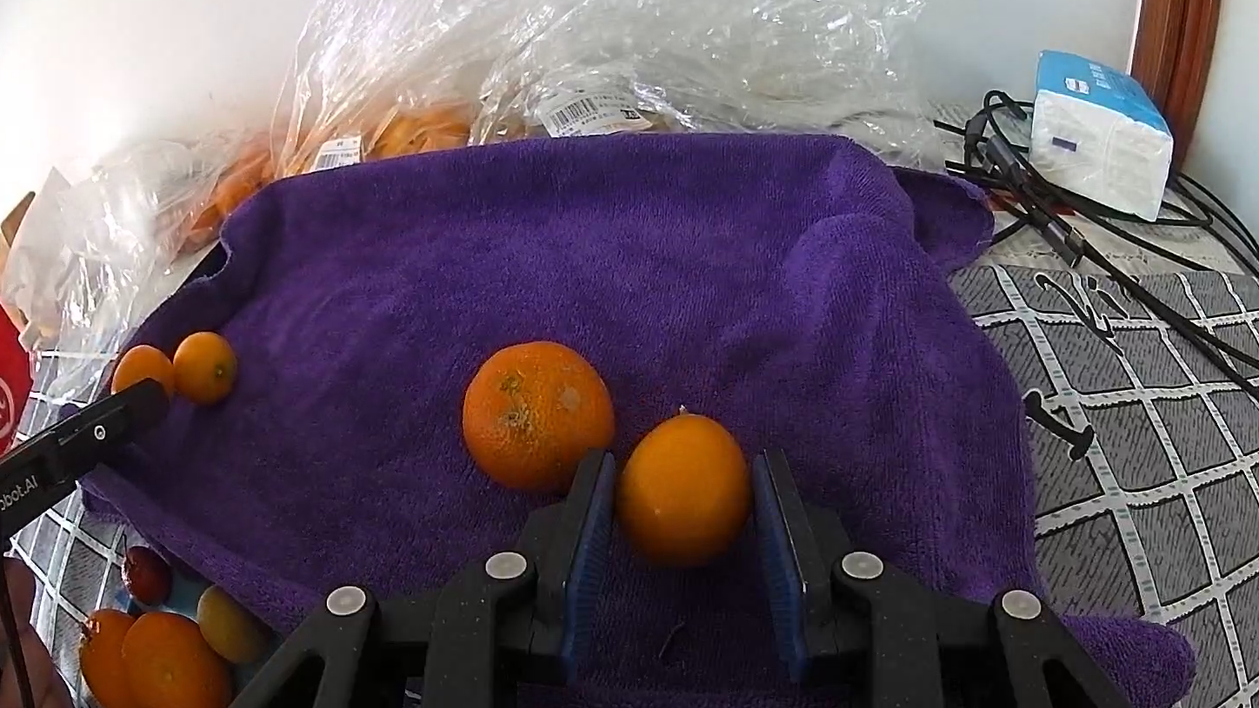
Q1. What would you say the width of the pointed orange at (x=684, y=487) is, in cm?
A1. Around 2.8 centimeters.

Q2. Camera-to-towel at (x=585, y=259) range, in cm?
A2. Around 21.3 centimeters.

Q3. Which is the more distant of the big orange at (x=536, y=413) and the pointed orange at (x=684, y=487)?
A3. The big orange.

